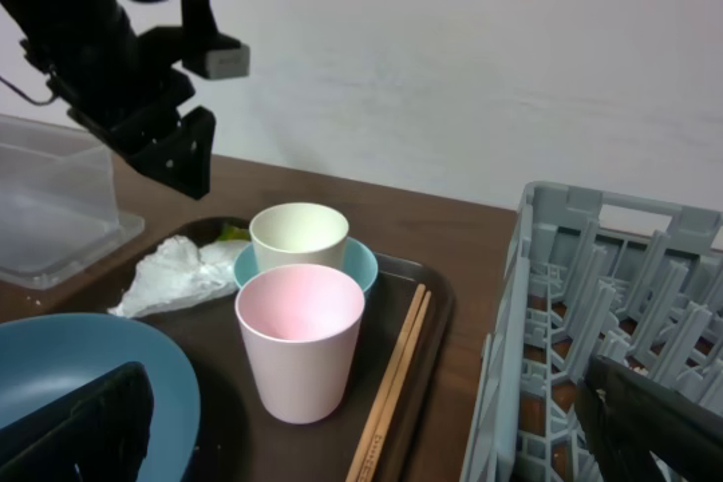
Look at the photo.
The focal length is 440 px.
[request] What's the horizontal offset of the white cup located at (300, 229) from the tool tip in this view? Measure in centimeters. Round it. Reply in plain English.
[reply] To line the gripper up with the white cup located at (300, 229), it needs to move 5 centimeters left.
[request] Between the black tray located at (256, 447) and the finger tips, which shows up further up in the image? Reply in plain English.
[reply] In the image, the finger tips appear further up.
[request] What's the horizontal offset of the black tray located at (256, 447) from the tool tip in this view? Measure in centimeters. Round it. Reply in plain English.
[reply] To line the gripper up with the black tray located at (256, 447), it needs to move 6 centimeters left.
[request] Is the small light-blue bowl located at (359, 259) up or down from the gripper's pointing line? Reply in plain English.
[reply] To aim directly at the small light-blue bowl located at (359, 259), the end effector must shift, in its own frame, down.
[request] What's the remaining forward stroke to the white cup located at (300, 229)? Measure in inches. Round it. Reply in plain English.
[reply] Depth-wise, along the approach, the white cup located at (300, 229) lies in front of the fingers by 10 inches.
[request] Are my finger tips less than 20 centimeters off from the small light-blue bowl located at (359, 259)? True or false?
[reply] false
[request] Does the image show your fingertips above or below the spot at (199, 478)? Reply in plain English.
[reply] In the image, the fingertips are above the spot at (199, 478).
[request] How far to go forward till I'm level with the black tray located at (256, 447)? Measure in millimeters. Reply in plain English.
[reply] Along where the gripper points, the separation between its tips and the black tray located at (256, 447) is 117 millimeters.
